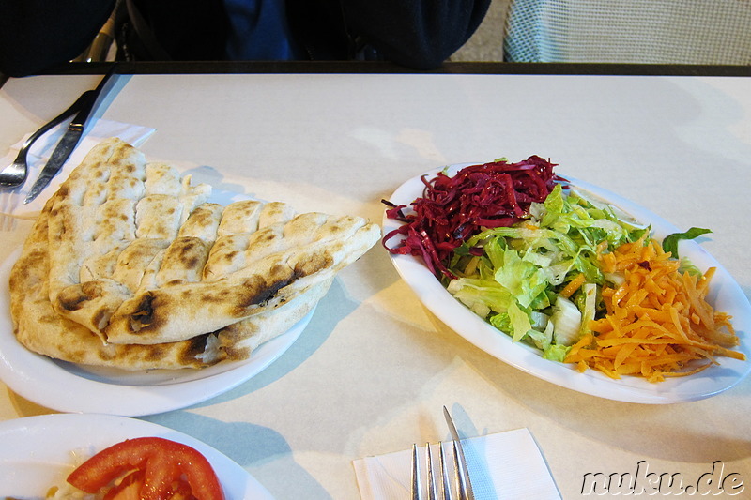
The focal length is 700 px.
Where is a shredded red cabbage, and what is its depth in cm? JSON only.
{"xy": [468, 206], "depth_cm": 48.8}
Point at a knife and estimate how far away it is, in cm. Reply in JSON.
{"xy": [72, 134], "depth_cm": 56.5}
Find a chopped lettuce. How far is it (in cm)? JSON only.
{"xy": [541, 270], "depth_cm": 43.8}
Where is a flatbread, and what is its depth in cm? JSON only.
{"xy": [168, 268], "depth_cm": 38.0}
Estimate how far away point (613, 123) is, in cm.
67.9
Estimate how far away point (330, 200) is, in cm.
54.5
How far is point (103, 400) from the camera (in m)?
0.351
